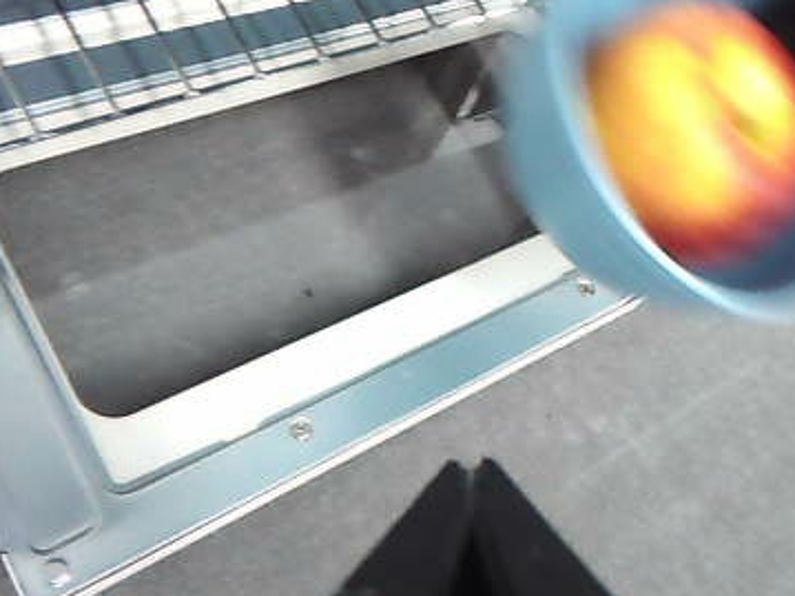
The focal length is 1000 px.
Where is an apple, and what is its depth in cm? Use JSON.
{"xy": [705, 111], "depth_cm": 27.6}
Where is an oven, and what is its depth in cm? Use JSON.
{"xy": [222, 200], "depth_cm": 38.3}
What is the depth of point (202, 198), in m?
0.381
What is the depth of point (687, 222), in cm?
28.3
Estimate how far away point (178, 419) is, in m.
0.295
